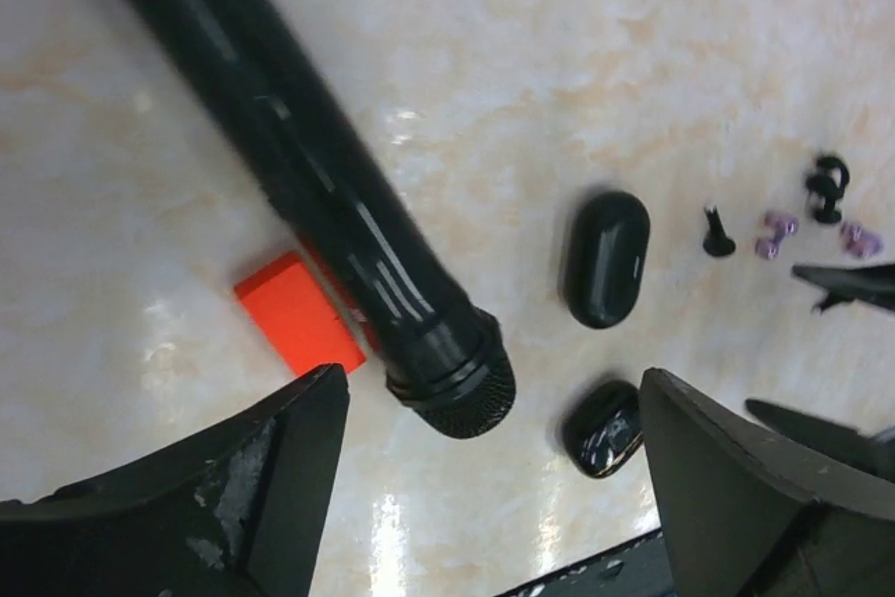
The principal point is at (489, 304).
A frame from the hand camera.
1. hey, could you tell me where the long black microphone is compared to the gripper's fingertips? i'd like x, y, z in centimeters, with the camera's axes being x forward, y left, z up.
(0.7, 7.4, 9.7)
